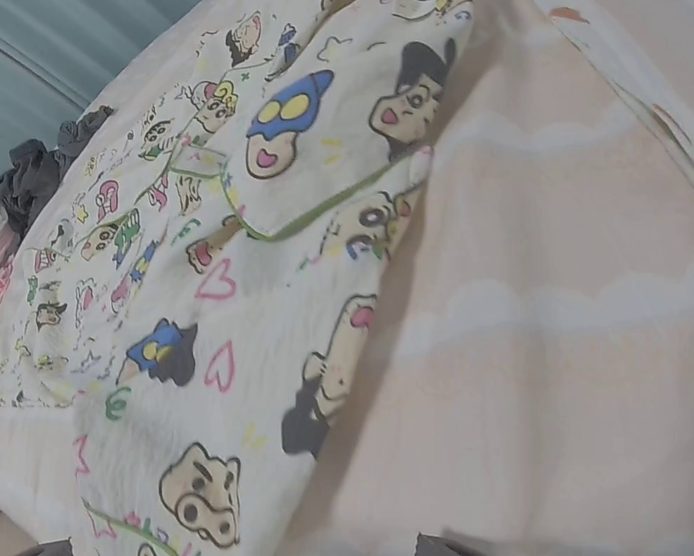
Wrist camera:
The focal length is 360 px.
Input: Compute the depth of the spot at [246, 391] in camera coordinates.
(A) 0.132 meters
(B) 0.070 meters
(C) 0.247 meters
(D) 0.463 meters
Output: (A) 0.132 meters
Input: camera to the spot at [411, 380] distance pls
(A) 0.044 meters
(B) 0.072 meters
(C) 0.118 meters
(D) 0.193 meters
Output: (C) 0.118 meters
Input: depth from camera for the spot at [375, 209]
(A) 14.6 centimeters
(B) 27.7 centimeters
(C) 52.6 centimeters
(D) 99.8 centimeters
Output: (A) 14.6 centimeters
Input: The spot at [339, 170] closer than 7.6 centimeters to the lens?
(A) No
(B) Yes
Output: (A) No
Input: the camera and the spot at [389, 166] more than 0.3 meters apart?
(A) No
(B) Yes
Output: (A) No
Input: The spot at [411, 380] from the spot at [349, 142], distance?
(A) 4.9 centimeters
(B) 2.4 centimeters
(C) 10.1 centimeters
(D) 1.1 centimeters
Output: (C) 10.1 centimeters
